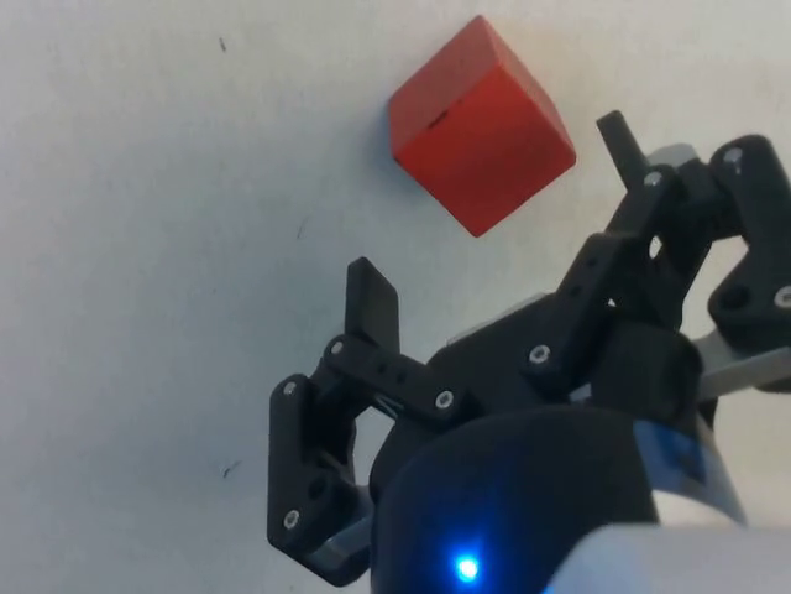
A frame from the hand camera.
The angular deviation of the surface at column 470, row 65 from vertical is 0 deg.
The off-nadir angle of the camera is 37 deg.
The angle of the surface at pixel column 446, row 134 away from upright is 87 deg.
